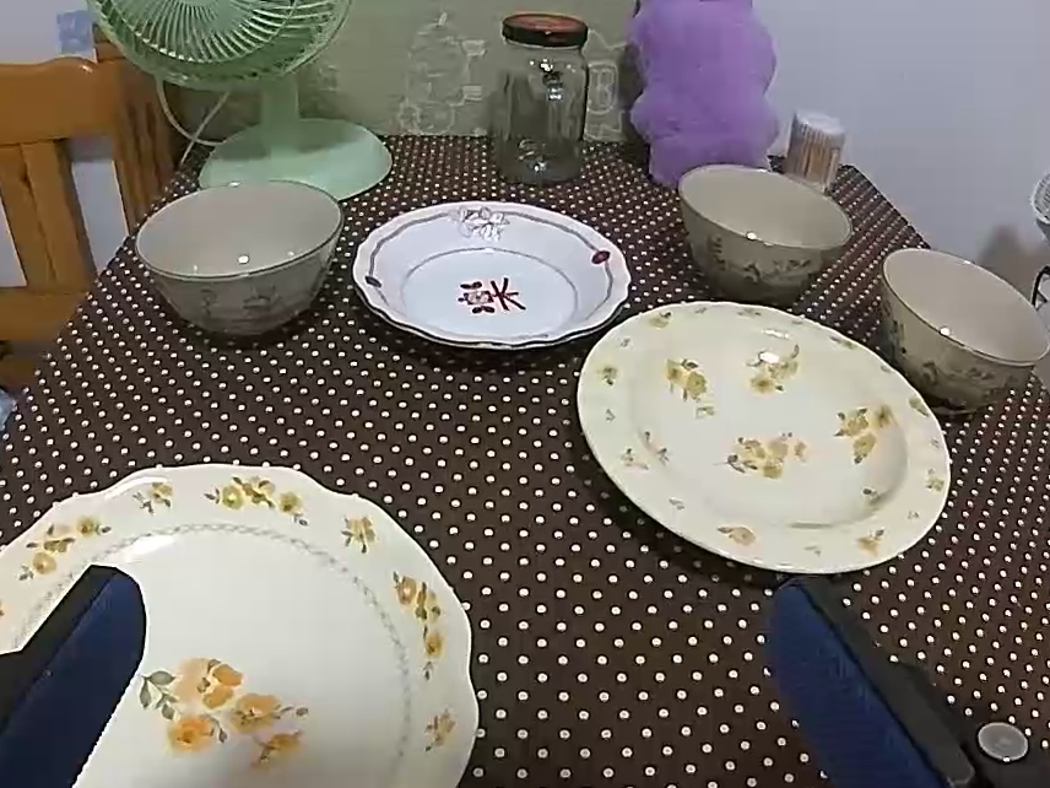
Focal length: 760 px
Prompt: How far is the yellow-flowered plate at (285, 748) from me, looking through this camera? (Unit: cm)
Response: 24.5

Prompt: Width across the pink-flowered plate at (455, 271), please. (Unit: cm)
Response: 17.1

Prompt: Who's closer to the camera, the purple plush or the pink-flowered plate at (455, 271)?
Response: pink-flowered plate

